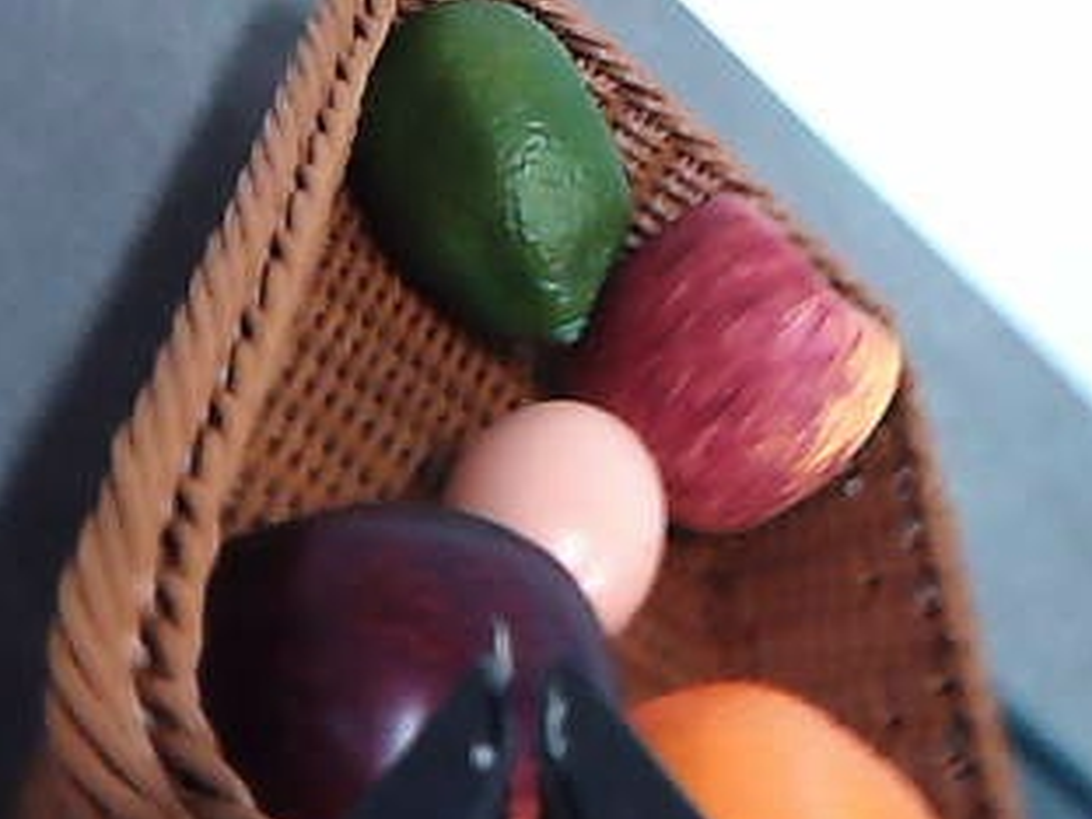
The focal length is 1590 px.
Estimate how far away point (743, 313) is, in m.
0.353
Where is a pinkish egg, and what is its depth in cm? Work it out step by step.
Pixel: (565, 491)
Opposite edges: (490, 427), (659, 563)
Size in the image = √((659 − 490)² + (563 − 427)²) = 217 px
Physical size ≈ 4.2 cm
Depth = focal length × physical size / size in the image = 1590 × 4.2 / 217 = 30.8 cm
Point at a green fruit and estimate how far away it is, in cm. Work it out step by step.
Pixel: (495, 169)
Opposite edges: (411, 17), (572, 339)
Size in the image = √((572 − 411)² + (339 − 17)²) = 360 px
Physical size ≈ 8.3 cm
Depth = focal length × physical size / size in the image = 1590 × 8.3 / 360 = 36.7 cm
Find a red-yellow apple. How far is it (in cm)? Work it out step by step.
Pixel: (740, 365)
Opposite edges: (620, 265), (833, 477)
Size in the image = √((833 − 620)² + (477 − 265)²) = 301 px
Physical size ≈ 7.0 cm
Depth = focal length × physical size / size in the image = 1590 × 7.0 / 301 = 37.0 cm
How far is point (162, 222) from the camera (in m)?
0.339
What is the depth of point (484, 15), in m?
0.371
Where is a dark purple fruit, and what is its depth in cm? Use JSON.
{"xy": [372, 652], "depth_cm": 20.1}
